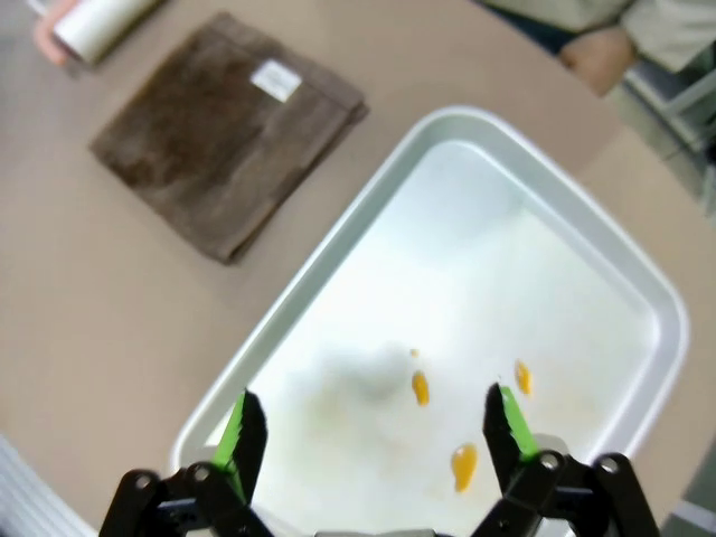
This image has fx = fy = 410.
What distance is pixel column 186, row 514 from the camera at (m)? 0.083 m
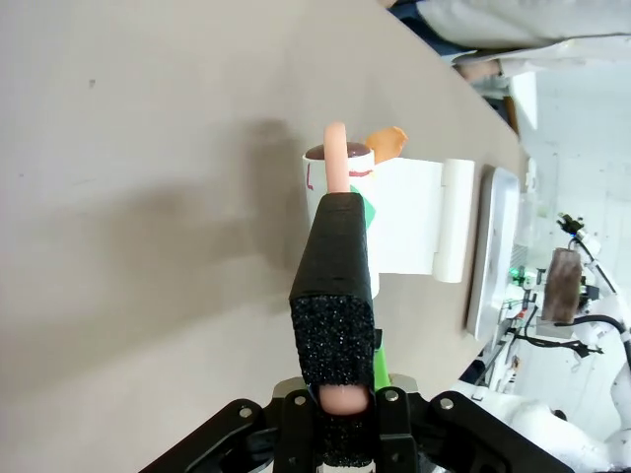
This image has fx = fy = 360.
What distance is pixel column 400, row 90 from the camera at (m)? 0.351 m
